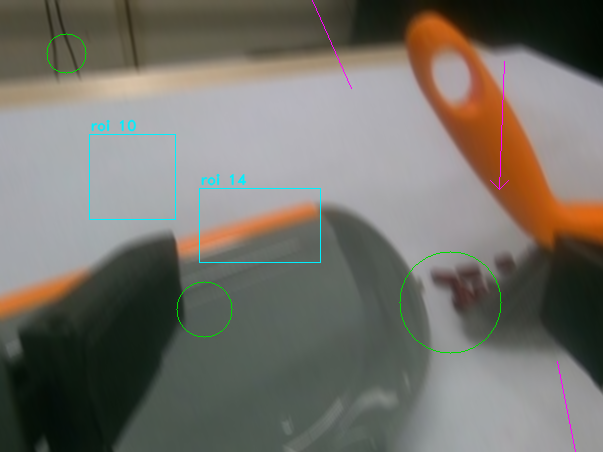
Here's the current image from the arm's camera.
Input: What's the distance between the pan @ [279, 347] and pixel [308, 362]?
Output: Close to 1.5 cm.
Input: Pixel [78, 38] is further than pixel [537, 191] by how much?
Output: 106.3 cm more distance.
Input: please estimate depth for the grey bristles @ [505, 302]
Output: Estimated at 21.3 cm.
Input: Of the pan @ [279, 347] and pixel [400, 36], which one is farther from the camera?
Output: It would be pixel [400, 36].
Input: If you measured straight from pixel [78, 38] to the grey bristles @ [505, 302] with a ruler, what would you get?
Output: Straight line: 140.5 cm.
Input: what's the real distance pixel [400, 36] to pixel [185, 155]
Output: It comes to 136.7 cm.
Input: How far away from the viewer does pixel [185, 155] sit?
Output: Roughly 30.5 cm.
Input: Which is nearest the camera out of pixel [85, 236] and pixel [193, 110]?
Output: That's pixel [85, 236].
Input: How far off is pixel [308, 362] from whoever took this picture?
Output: The camera is 18.8 cm from pixel [308, 362].
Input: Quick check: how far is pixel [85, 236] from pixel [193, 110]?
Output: Best guess: 16.4 cm.
